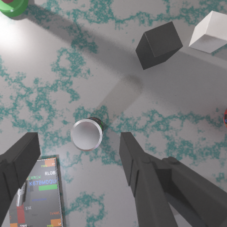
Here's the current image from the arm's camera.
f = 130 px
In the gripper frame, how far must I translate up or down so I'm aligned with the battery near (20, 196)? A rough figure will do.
0.24m down relative to the gripper axis.
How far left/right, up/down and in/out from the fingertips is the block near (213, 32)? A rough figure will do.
About 0.28m to the right, 0.13m up and 0.22m forward.
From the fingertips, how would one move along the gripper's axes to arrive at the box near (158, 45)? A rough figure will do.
The box near (158, 45) is 0.15m to the right, 0.10m up and 0.19m forward.
